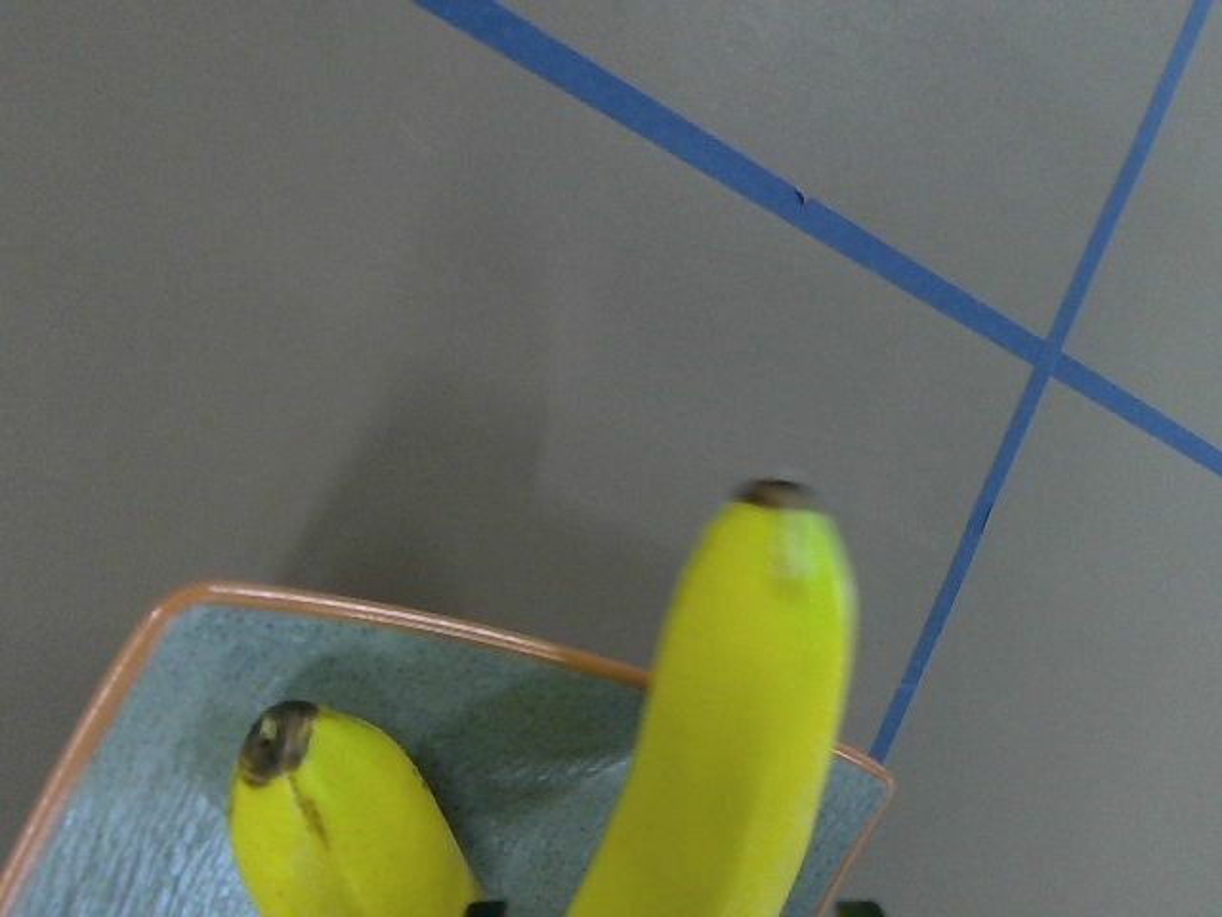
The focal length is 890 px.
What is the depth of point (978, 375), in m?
0.325
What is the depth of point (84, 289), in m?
0.195
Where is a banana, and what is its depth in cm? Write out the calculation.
Position in the image: (711, 826)
Endpoints: (650, 690), (831, 750)
Apparent size = √((831 − 650)² + (750 − 690)²) = 191 px
Real size ≈ 3.6 cm
Distance from the camera = focal length × real size / apparent size = 890 × 3.6 / 191 = 16.8 cm
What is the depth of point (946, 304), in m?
0.309
